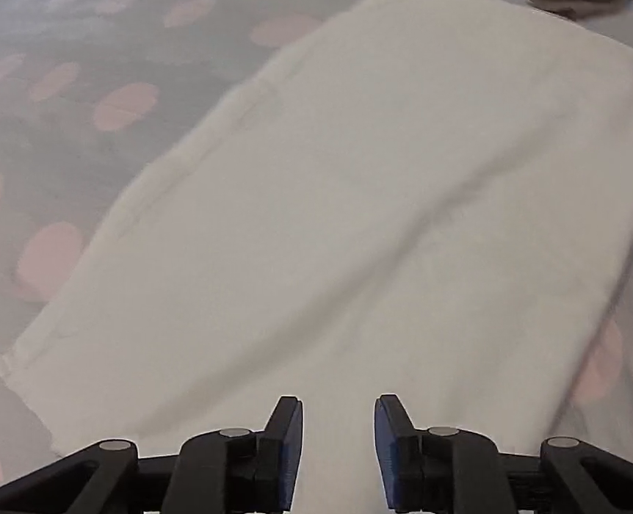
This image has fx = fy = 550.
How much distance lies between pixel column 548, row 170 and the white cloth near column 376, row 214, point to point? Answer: ~131mm
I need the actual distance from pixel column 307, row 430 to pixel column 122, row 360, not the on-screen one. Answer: ~129mm
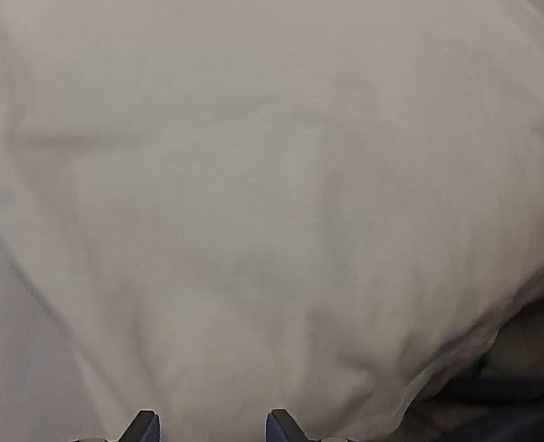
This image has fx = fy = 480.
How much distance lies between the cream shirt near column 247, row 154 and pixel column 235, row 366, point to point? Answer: ~113mm
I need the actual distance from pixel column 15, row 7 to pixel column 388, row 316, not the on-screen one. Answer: ~290mm
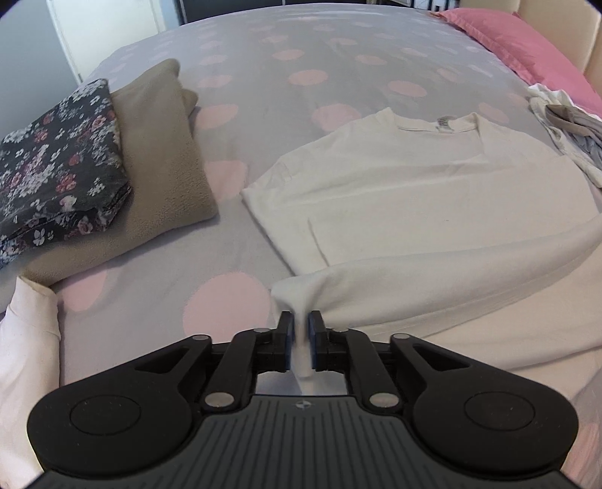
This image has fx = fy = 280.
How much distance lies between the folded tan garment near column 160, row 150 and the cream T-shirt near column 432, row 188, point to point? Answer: ~271mm
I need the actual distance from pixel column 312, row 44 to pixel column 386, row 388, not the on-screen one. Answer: ~699mm
